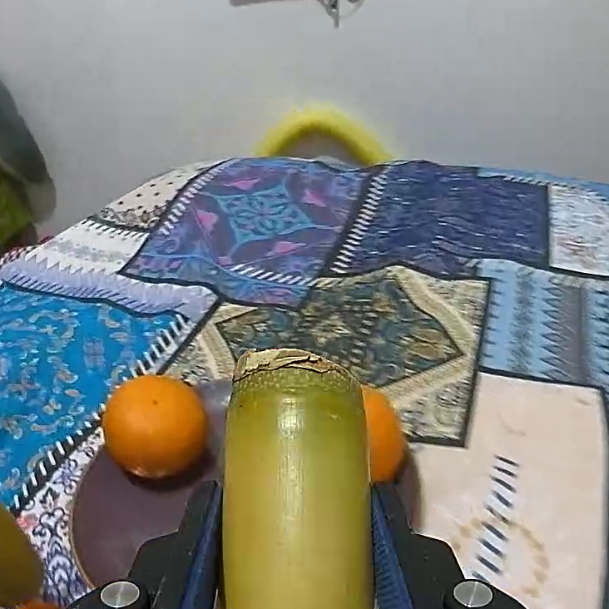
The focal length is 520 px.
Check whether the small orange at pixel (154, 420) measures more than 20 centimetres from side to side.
no

